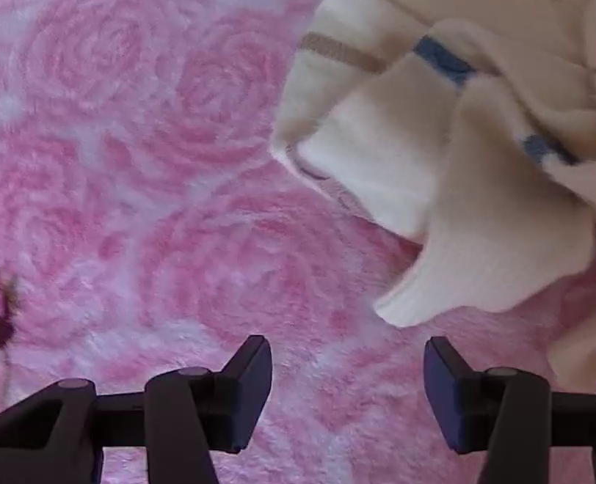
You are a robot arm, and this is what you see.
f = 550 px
What is the Euclidean distance between the crumpled cream knit garment at pixel <566, 158> and the pink rose-patterned bedspread at pixel <67, 78> (centimeters)? Answer in JSON.

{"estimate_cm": 30.7}

What is the depth value of the pink rose-patterned bedspread at pixel <67, 78> (centimeters)? Answer in JSON.

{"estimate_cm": 33.1}

Is the distance from the camera to the crumpled cream knit garment at pixel <566, 158> greater than the distance to the point at <359, 78>? Answer in JSON.

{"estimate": false}

